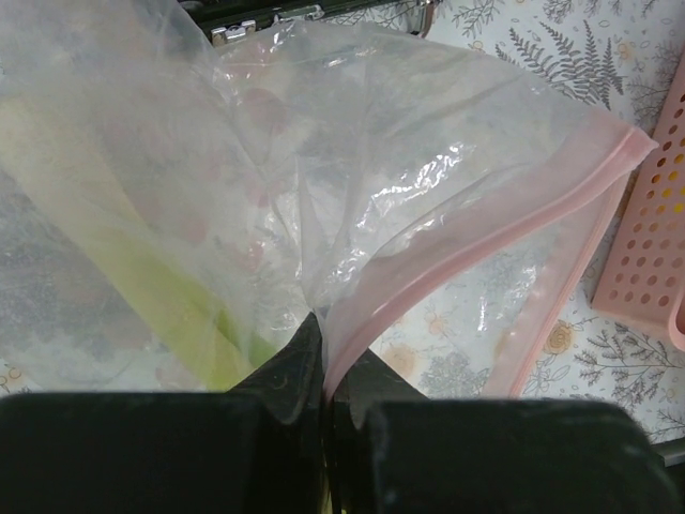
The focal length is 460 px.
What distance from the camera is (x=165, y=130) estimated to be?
1.014 feet

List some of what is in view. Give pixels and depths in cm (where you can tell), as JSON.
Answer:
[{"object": "clear zip-top bag", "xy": [200, 182]}, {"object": "pale-green celery stalk", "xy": [126, 257], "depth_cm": 31.2}]

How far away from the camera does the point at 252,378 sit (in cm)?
9.0

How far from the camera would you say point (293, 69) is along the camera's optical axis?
330mm

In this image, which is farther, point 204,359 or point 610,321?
point 610,321

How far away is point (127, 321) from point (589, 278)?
0.374 metres

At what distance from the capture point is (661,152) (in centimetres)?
39.2

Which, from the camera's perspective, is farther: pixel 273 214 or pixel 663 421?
pixel 663 421

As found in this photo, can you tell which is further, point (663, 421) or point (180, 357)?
point (663, 421)

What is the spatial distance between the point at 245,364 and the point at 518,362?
222 mm

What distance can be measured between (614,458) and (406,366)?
339 mm

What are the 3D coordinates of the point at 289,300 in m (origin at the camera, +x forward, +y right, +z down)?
(0.333, -0.039, 0.031)

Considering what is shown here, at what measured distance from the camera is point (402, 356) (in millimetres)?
360

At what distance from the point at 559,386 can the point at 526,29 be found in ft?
0.985

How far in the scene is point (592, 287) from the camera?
403mm

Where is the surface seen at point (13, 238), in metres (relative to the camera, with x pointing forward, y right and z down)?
(0.291, -0.213, -0.012)

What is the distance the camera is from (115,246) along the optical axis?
0.310 meters

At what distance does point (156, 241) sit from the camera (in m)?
0.315
